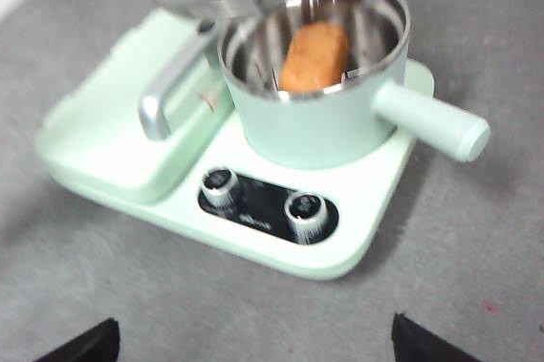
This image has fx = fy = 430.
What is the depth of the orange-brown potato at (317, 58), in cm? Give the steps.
Actual size ≈ 5.2 cm
Edge pixels: (288, 51), (347, 66)
Size in the image = sqrt((347 - 288)^2 + (66 - 51)^2) = 61 px
Distance from the camera = focal length * actual size / size in the image = 430 * 5.2 / 61 = 36.7 cm
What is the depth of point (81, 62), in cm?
68.4
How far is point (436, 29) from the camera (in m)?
0.543
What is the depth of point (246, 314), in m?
0.385
